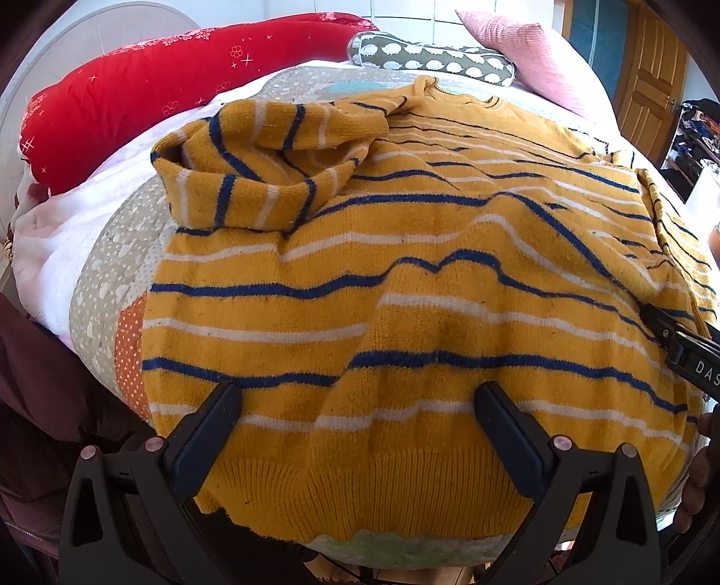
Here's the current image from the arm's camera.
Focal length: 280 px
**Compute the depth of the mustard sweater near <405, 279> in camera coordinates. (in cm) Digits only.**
9.6

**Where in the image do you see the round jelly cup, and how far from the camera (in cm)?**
can't see any round jelly cup

